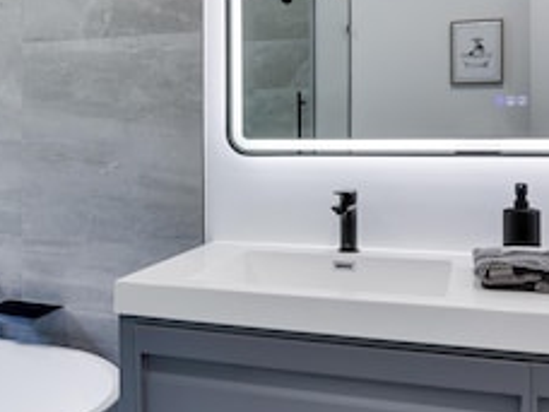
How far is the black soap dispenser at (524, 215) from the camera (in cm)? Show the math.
Edges: (522, 182), (522, 247)
Real span ≈ 14.3 cm
Span in pixels = 247 - 182 = 65 px
Focal length ≈ 690 px
Depth = focal length × real span / span in pixels = 690 × 14.3 / 65 = 151.8 cm
